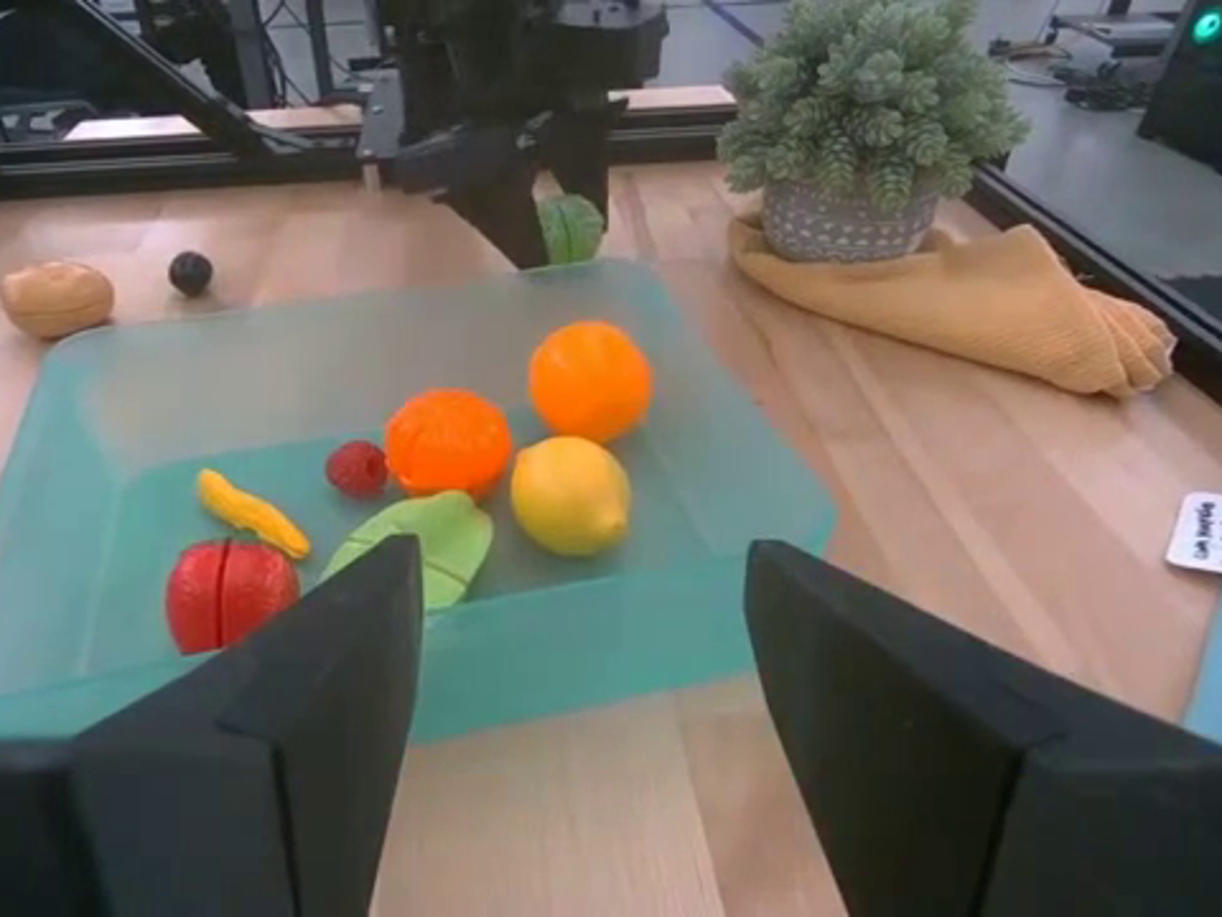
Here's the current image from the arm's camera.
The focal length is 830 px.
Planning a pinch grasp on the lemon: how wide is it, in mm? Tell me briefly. About 43 mm.
